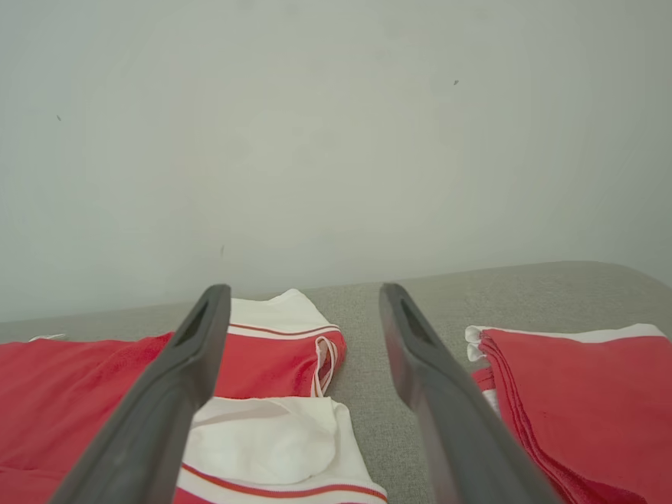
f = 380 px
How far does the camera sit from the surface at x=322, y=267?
About 61.1 centimeters from the camera.

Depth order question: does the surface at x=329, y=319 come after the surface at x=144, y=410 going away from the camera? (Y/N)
Y

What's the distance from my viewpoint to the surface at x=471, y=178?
Close to 54.7 centimeters.

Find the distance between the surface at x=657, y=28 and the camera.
46.6 centimeters or so.

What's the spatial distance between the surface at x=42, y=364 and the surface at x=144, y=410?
38.4 centimeters

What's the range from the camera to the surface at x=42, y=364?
Its depth is about 34.5 centimeters.

